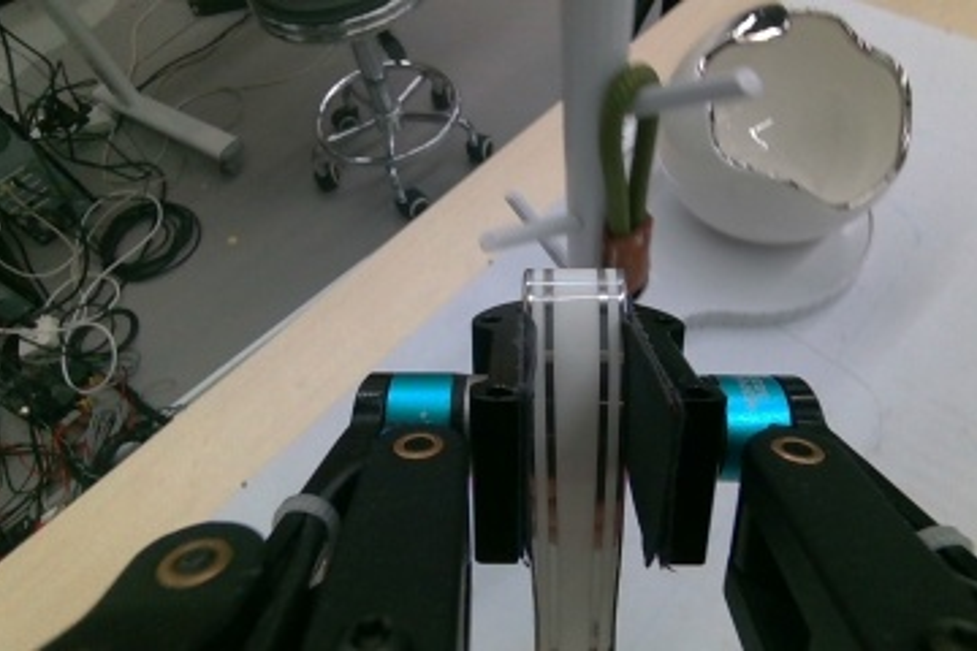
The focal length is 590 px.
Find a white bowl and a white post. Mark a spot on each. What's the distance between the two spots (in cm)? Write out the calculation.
White bowl: at (812, 128), depth ≈ 35.5 cm
White post: at (598, 123), depth ≈ 18.0 cm
Gap in the image plane ≈ 16.5 cm
Depth gap = 35.5 − 18.0 = 17.5 cm
Straight-line distance = √(gap in the image plane² + depth gap²) = √(16.5² + 17.5²) = 24.1 cm
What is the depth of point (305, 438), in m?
0.341
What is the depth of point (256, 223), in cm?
129.9
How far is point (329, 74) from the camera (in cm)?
154.9
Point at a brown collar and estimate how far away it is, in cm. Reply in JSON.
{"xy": [633, 250], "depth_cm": 22.4}
